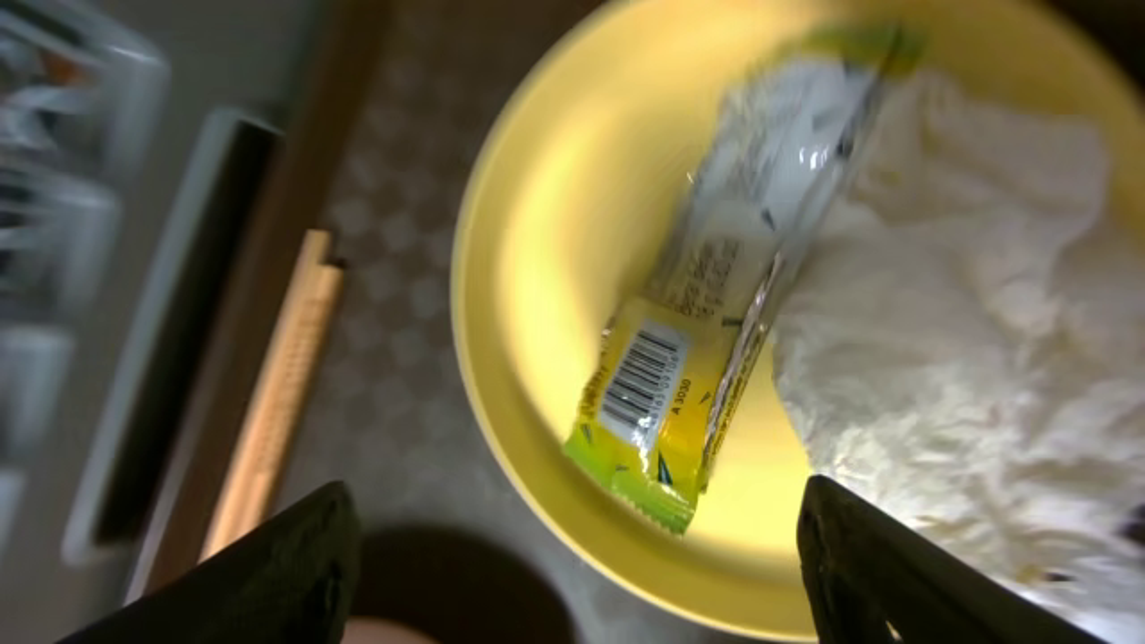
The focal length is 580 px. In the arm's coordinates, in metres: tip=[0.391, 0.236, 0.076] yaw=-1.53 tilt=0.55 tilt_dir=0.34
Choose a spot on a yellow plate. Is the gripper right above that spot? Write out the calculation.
Yellow plate: pixel (602, 133)
Spot straight below the gripper: (611, 467)
Offset right in the picture ≈ -0.004 m
Offset up in the picture ≈ 0.100 m
Picture right, in the arm's axes = (cos(yaw), sin(yaw)) = (cos(-1.53), sin(-1.53)) = (0.041, -0.999)
Picture up, in the arm's axes = (-sin(yaw), cos(yaw)) = (0.999, 0.041)
Move = offset right × picture right + offset up × picture up = -0.004 × (0.041, -0.999) + 0.100 × (0.999, 0.041) = (0.100, 0.008) m
Goal = tip + move = (0.391, 0.236) + (0.100, 0.008) = (0.491, 0.244) m
Length of the move = √(0.100² + 0.008²) = 0.100 m
Lined up (within 0.02 m)? 0.100 ≥ 0.02, so no
